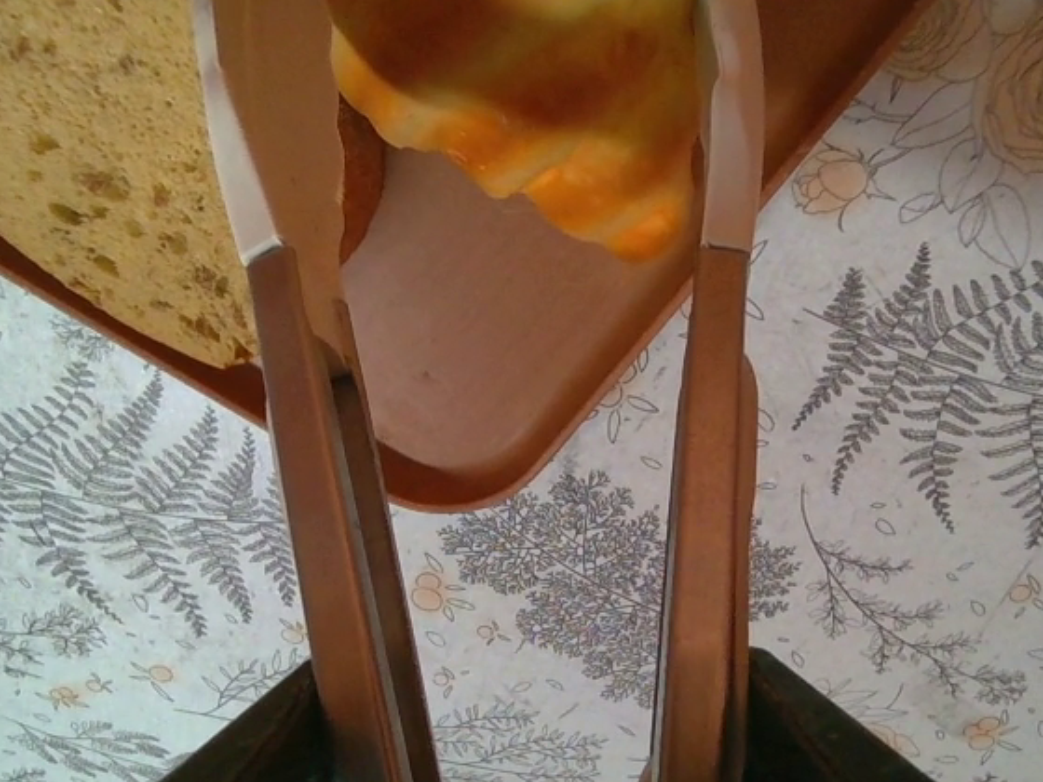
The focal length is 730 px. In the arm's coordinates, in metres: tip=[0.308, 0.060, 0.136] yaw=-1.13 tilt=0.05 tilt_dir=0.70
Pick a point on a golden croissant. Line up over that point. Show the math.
Golden croissant: pixel (518, 75)
Going straight down, the gripper lands at: (535, 380)
Error right in the picture ≈ -0.002 m
Error up in the picture ≈ 0.076 m
Picture right, in the arm's axes = (cos(yaw), sin(yaw)) = (cos(-1.13), sin(-1.13)) = (0.427, -0.904)
Picture up, in the arm's axes = (-sin(yaw), cos(yaw)) = (0.904, 0.427)
Move = error right × picture right + error up × picture up = -0.002 × (0.427, -0.904) + 0.076 × (0.904, 0.427) = (0.068, 0.034) m
Goal = tip + move = (0.308, 0.060) + (0.068, 0.034) = (0.376, 0.094) m
Length of the move = √(0.068² + 0.034²) = 0.076 m
Lined up to begin with (within 0.02 m)? 0.076 ≥ 0.02, so no
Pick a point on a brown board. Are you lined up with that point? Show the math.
Brown board: pixel (481, 365)
Going straight down, the gripper lands at: (535, 380)
Error right in the picture ≈ -0.015 m
Error up in the picture ≈ 0.004 m
Picture right, in the arm's axes = (cos(yaw), sin(yaw)) = (cos(-1.13), sin(-1.13)) = (0.427, -0.904)
Picture up, in the arm's axes = (-sin(yaw), cos(yaw)) = (0.904, 0.427)
Move = error right × picture right + error up × picture up = -0.015 × (0.427, -0.904) + 0.004 × (0.904, 0.427) = (-0.003, 0.015) m
Goal = tip + move = (0.308, 0.060) + (-0.003, 0.015) = (0.305, 0.075) m
Length of the move = √((-0.003)² + 0.015²) = 0.015 m
Lined up (within 0.02 m)? 0.015 < 0.02, so yes
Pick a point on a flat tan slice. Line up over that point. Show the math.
Flat tan slice: pixel (71, 159)
Going straight down, the gripper lands at: (535, 380)
Error right in the picture ≈ -0.104 m
Error up in the picture ≈ 0.062 m
Picture right, in the arm's axes = (cos(yaw), sin(yaw)) = (cos(-1.13), sin(-1.13)) = (0.427, -0.904)
Picture up, in the arm's axes = (-sin(yaw), cos(yaw)) = (0.904, 0.427)
Move = error right × picture right + error up × picture up = -0.104 × (0.427, -0.904) + 0.062 × (0.904, 0.427) = (0.012, 0.120) m
Goal = tip + move = (0.308, 0.060) + (0.012, 0.120) = (0.320, 0.180) m
Length of the move = √(0.012² + 0.120²) = 0.121 m
Lined up to begin with (within 0.02 m)? 0.121 ≥ 0.02, so no
